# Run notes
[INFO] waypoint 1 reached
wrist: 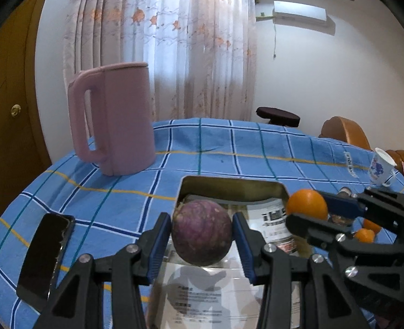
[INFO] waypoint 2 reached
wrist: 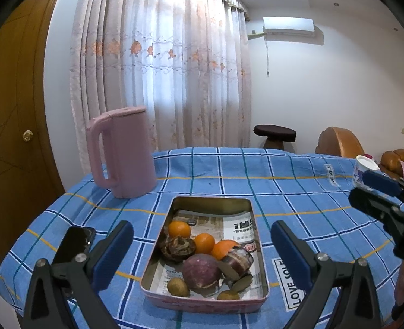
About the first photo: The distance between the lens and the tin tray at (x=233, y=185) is 23.4 centimetres.
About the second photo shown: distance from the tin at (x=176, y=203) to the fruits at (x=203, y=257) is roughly 14.7 centimetres
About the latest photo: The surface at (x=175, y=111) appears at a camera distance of 127.7 centimetres.
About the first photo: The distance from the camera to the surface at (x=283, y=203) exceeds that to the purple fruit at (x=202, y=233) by 11.6 centimetres.
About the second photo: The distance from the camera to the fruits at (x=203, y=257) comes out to 18.1 centimetres.
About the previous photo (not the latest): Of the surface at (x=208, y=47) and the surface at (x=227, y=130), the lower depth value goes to the surface at (x=227, y=130).
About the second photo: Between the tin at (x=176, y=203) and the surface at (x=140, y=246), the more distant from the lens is the tin at (x=176, y=203).
